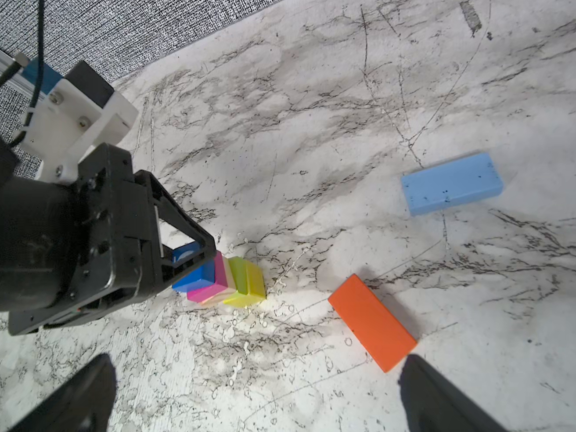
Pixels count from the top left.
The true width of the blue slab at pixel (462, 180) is 31 mm.
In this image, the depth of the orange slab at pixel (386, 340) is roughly 203 mm.
